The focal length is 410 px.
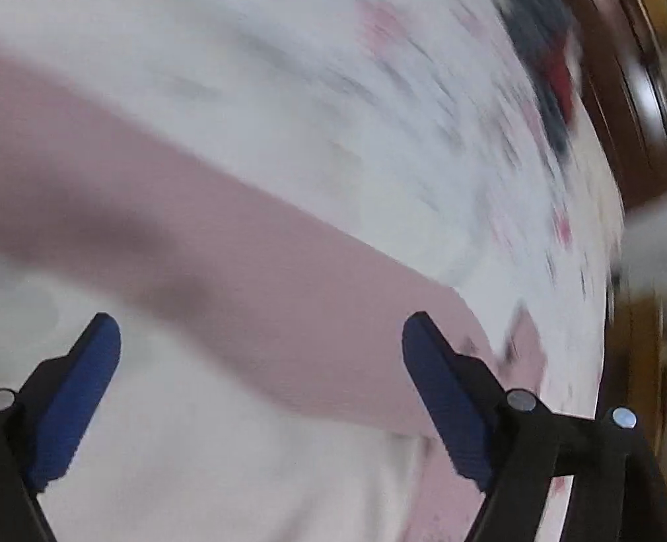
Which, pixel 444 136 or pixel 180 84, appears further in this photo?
pixel 444 136

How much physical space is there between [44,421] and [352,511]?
0.26 m

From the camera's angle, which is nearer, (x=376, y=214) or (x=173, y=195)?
(x=173, y=195)

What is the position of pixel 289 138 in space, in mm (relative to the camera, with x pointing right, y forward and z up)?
(-28, 257, 87)

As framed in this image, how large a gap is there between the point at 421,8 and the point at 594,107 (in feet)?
4.80

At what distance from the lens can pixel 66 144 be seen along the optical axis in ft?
0.48

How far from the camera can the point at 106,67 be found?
164 mm

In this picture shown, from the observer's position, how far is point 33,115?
0.444 feet

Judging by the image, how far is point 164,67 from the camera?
19.0 cm

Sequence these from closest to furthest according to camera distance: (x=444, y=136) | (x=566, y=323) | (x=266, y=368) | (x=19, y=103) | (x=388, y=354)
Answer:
(x=19, y=103) → (x=266, y=368) → (x=388, y=354) → (x=444, y=136) → (x=566, y=323)

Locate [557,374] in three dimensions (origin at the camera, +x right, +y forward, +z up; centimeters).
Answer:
(45.7, 71.5, -22.0)

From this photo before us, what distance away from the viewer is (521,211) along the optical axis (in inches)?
26.21

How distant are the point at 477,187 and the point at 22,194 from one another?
509mm

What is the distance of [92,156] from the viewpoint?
0.16 meters

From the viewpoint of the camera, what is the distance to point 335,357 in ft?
0.87

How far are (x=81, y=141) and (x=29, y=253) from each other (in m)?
0.06

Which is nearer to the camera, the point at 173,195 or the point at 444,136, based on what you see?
the point at 173,195

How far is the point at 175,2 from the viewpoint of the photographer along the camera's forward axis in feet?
0.64

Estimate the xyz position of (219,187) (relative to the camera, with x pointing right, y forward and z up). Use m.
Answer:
(-0.062, 0.213, 0.046)

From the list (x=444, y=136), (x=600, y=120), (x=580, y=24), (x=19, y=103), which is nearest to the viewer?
(x=19, y=103)

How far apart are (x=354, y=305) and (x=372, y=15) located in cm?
31.7

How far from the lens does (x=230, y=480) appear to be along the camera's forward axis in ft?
0.65

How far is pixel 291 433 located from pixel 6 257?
0.18m
